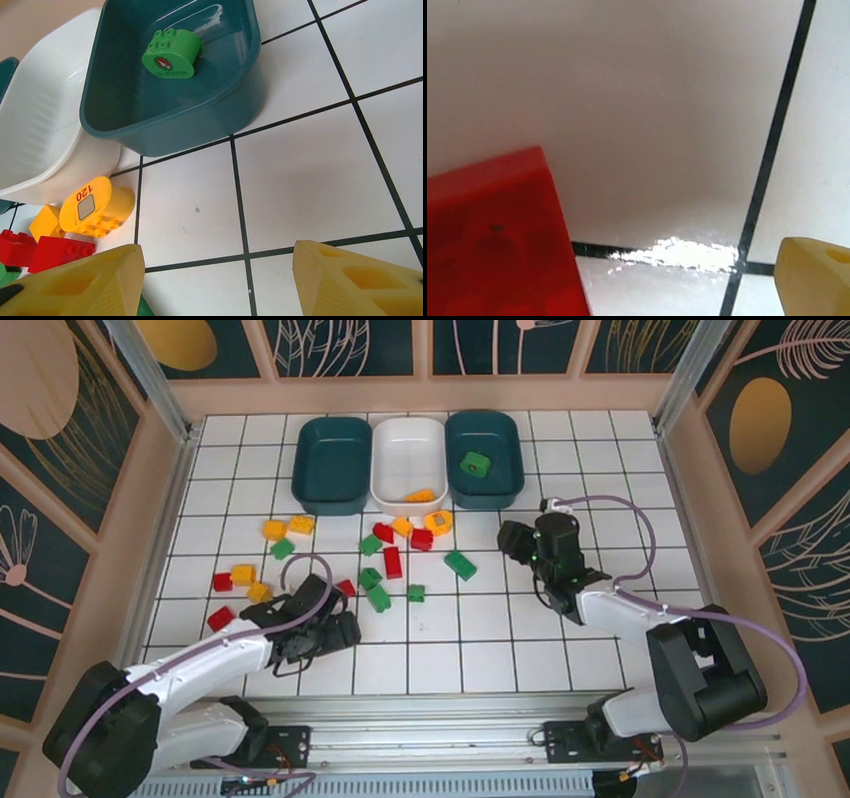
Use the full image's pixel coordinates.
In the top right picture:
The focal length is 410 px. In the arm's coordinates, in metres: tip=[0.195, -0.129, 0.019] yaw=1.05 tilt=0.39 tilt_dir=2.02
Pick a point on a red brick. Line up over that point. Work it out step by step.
Red brick: pixel (498, 261)
Where the gripper would land: (588, 231)
Error right in the picture ~ -0.023 m
Error up in the picture ~ 0.005 m (as if seen from straight overhead; perspective puts the point's pixel below the landing spot)
Picture right, in the arm's axes = (cos(yaw), sin(yaw)) = (cos(1.05), sin(1.05)) = (0.498, 0.867)
Picture up, in the arm's axes = (-sin(yaw), cos(yaw)) = (-0.867, 0.498)
Move = error right * picture right + error up * picture up = -0.023 * (0.498, 0.867) + 0.005 * (-0.867, 0.498) = (-0.016, -0.017) m
Goal = tip + move = (0.195, -0.129) + (-0.016, -0.017) = (0.179, -0.146) m
Distance to move = sqrt((-0.016)**2 + (-0.017)**2) = 0.023 m
Already lined up (within 0.02 m)? 0.023 >= 0.02, so no
